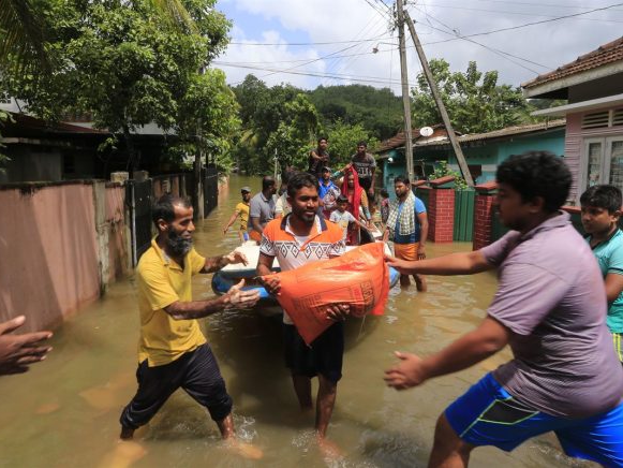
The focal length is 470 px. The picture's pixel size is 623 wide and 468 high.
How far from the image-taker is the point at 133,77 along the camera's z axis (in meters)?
11.7

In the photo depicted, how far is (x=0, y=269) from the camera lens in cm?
436

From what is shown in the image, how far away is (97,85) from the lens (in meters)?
11.0

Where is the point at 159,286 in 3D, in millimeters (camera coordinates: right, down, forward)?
(-861, 294, 2716)

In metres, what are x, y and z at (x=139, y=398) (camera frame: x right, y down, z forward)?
(-1.06, 1.02, 2.98)

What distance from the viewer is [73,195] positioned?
242 inches

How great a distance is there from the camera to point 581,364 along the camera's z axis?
1.83 meters

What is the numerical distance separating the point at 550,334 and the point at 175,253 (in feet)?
6.91

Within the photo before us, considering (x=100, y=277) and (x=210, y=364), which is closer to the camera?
(x=210, y=364)

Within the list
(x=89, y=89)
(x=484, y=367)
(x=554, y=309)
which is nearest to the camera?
(x=554, y=309)

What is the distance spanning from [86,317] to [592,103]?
913 centimetres

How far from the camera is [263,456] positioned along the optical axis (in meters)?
3.27

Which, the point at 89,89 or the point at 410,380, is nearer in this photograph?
the point at 410,380

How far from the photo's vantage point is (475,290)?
297 inches

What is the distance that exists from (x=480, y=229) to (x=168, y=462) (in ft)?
25.5

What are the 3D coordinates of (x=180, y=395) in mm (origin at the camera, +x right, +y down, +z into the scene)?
(-1146, 1417, 4204)

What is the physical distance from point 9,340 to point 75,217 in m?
4.83

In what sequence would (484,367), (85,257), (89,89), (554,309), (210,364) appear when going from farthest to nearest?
(89,89), (85,257), (484,367), (210,364), (554,309)

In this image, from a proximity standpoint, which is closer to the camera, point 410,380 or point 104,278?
point 410,380

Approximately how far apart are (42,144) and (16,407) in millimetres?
10315

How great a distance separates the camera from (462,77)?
2911cm

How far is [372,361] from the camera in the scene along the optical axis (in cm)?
494

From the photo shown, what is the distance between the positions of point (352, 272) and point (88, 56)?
1048cm
